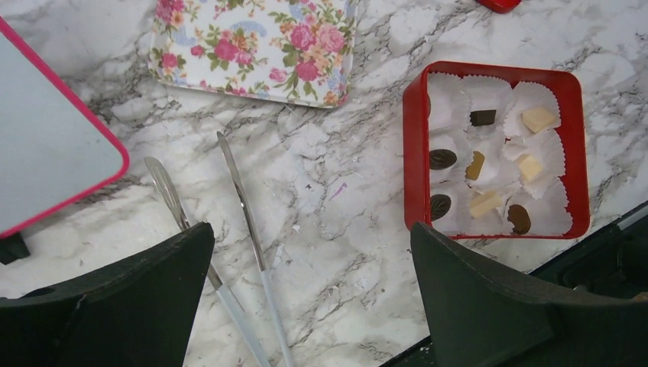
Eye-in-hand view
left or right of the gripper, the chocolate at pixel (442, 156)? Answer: right
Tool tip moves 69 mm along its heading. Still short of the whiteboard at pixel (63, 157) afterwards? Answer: Yes
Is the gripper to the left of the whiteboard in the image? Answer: No
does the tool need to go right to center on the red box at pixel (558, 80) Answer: Yes
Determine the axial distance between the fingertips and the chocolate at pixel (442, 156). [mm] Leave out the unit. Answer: 186
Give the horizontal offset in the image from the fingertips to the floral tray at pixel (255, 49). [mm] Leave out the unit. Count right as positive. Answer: -71
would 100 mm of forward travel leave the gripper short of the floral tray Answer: Yes
